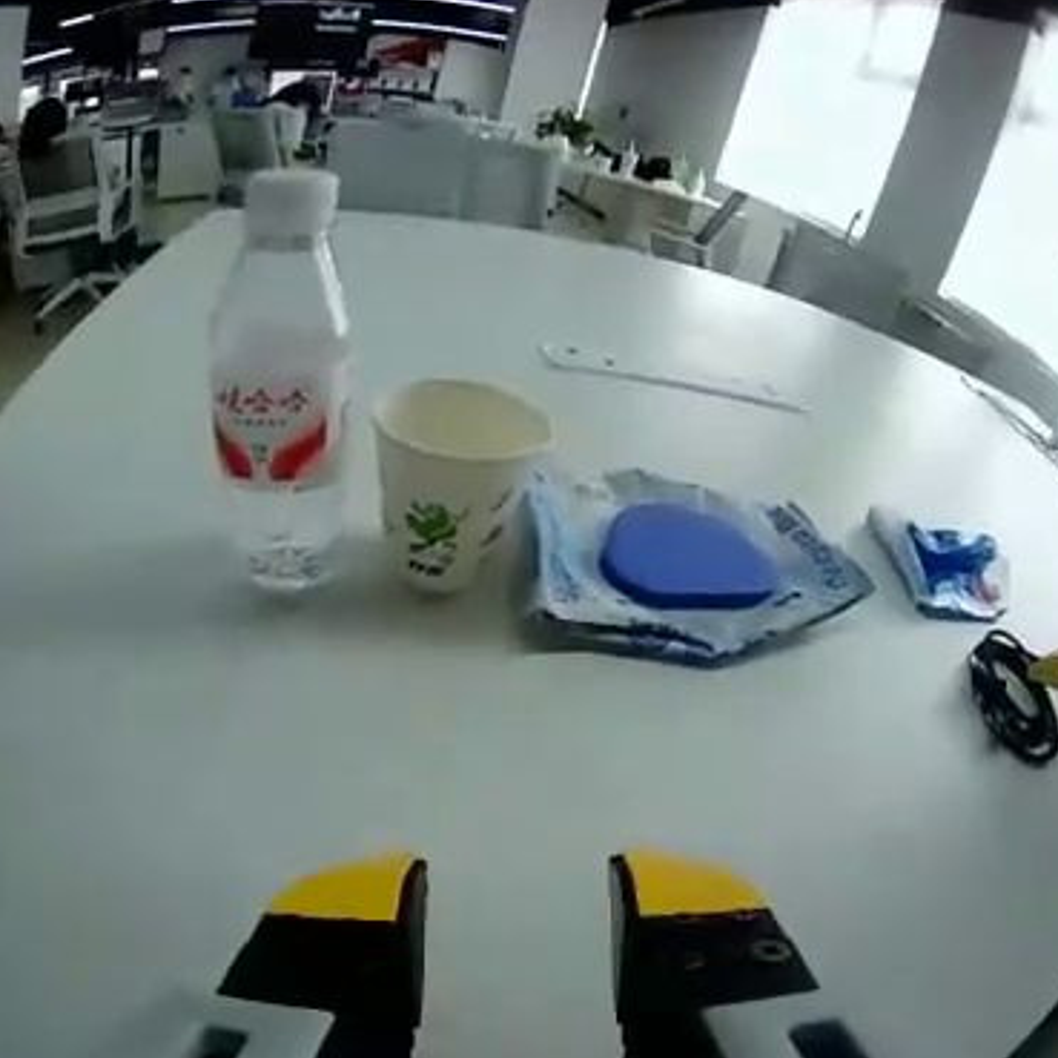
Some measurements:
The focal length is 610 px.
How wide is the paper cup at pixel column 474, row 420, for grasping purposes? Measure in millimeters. 62
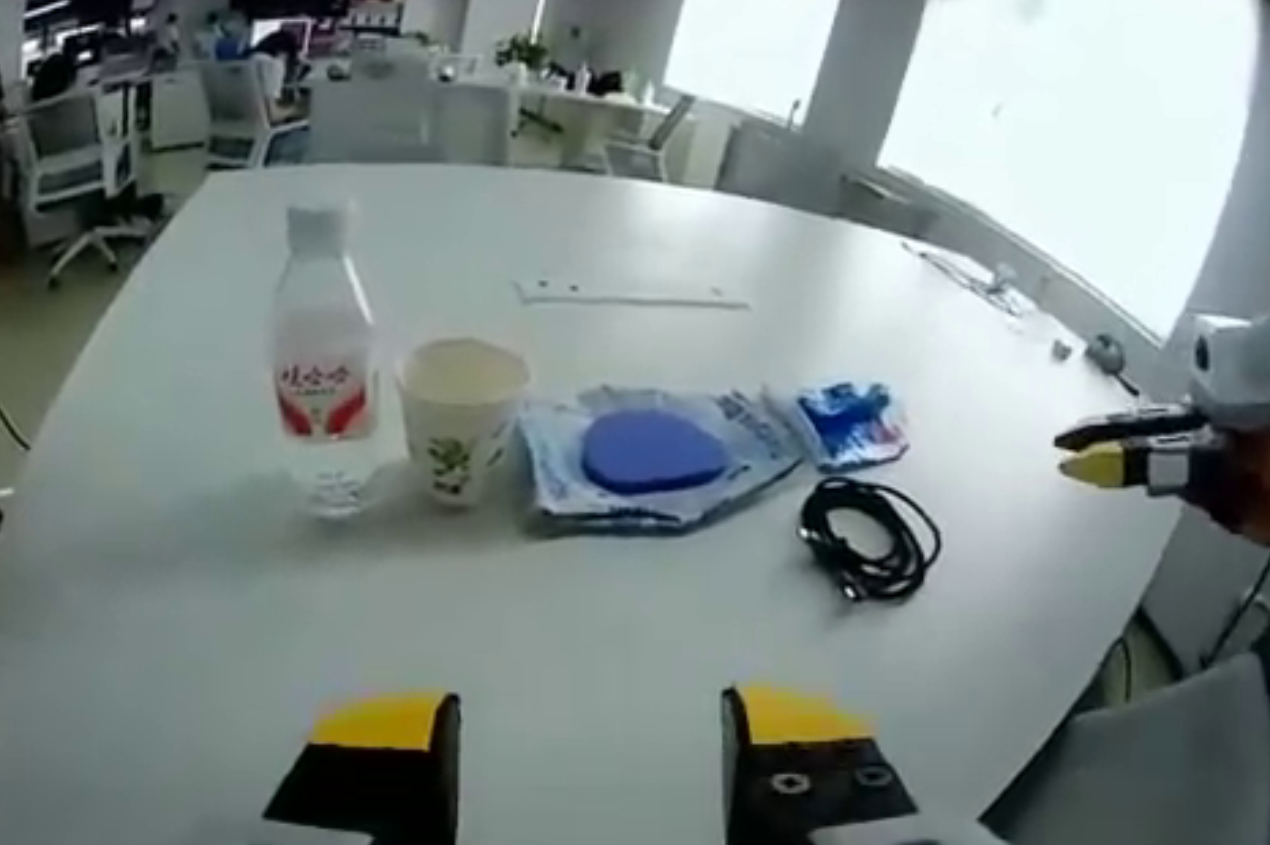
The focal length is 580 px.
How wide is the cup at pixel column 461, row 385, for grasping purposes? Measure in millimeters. 65
